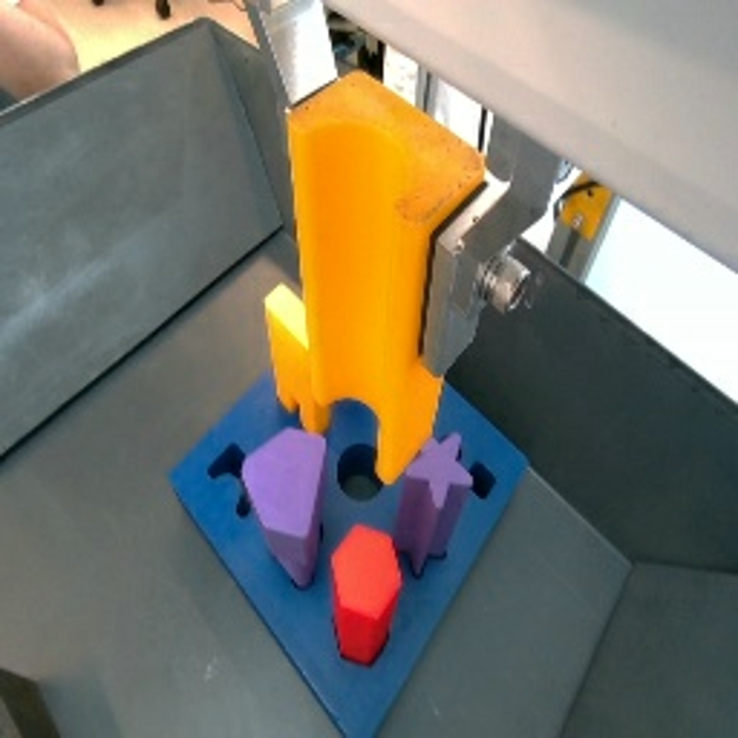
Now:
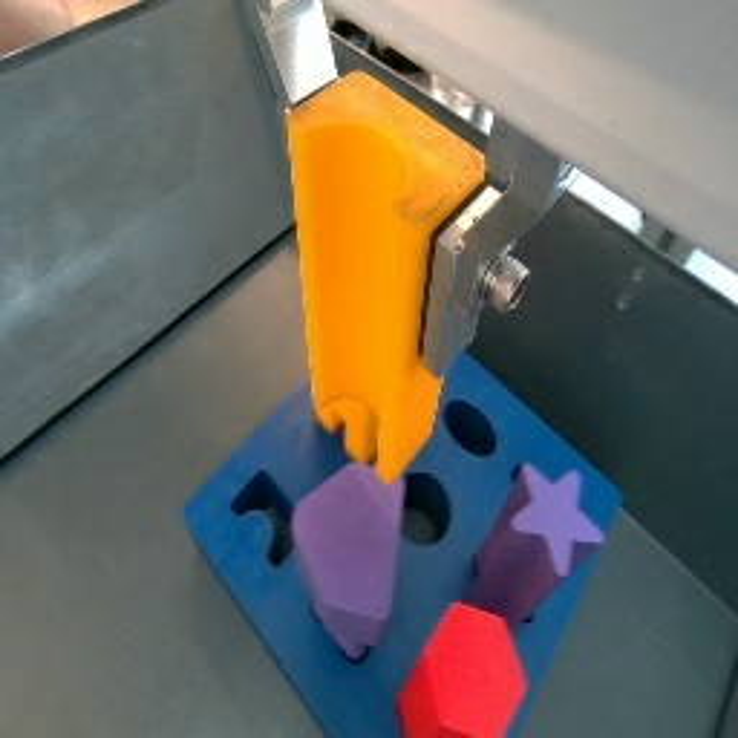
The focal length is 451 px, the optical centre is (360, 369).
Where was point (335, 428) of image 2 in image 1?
[293, 408]
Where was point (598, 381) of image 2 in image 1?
[515, 367]
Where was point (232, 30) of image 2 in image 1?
[212, 68]
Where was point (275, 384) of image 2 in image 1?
[250, 374]
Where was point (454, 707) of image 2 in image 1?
[349, 593]
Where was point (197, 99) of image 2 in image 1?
[183, 130]
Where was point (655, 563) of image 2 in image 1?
[563, 518]
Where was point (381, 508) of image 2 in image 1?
[308, 460]
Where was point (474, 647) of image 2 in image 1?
[367, 554]
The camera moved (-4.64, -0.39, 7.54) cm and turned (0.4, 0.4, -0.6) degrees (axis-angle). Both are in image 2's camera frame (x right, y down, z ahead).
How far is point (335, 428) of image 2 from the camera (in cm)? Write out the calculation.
In image 1: (293, 408)
Lens distortion: small, but non-square pixels can throw off triangulation
Depth ~ 34.4 cm
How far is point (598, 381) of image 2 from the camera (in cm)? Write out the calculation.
In image 1: (515, 367)
Lens distortion: small
With the camera's turn undone = (515, 367) rotated by (-0.4, -0.4, 0.6) degrees = (511, 372)
Shift in x = 511 - 598 = -87 px
Pixels from centre = 511 - 360 = 151 px
Depth = (focal length * move right - pixels from centre * move ahead) / shift = (451 * (-4.64) - 151 * 7.54) / (-87) = (-2092.64 - 1138.54) / (-87) = -3231.18 / (-87) = 37.1 cm
